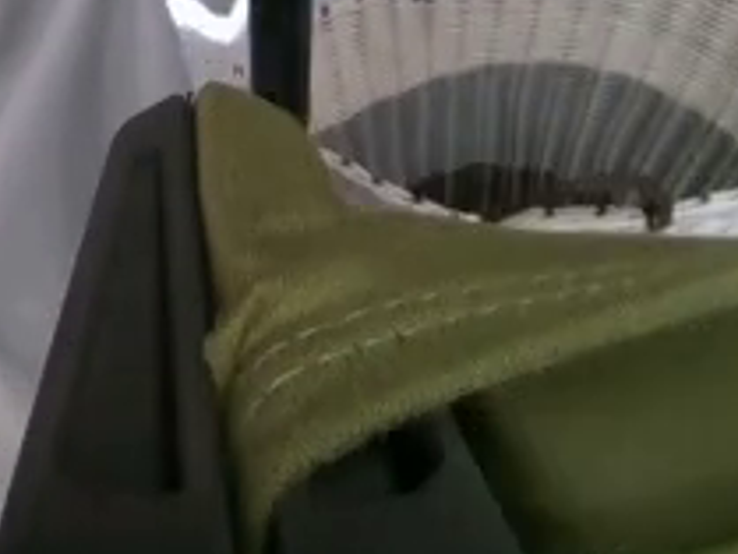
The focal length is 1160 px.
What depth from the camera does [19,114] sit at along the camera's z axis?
486 mm

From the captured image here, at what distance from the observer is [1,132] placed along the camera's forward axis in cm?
49.4

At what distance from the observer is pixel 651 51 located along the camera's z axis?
3.883 ft

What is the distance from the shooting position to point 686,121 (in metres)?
1.219
